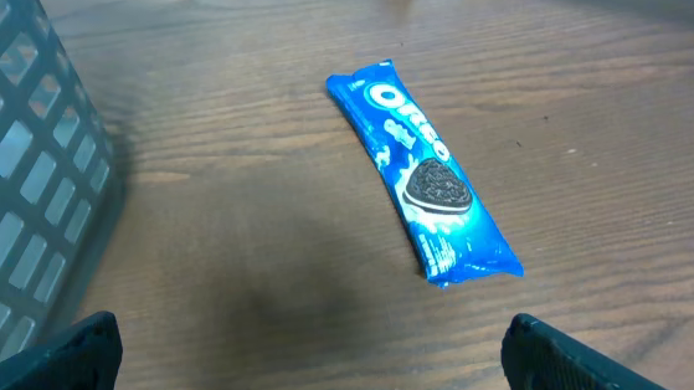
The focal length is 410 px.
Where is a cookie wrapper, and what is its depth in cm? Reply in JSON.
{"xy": [463, 252], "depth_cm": 24.1}
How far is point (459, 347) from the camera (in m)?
0.234
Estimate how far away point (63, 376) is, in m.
0.079
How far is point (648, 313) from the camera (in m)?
0.236
